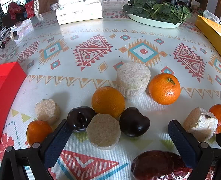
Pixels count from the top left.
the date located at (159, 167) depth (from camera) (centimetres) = 6.8
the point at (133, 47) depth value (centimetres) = 19.3
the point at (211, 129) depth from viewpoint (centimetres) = 6.8
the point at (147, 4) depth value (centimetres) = 23.1
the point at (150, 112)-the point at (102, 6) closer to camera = point at (150, 112)
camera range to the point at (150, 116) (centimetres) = 11.9
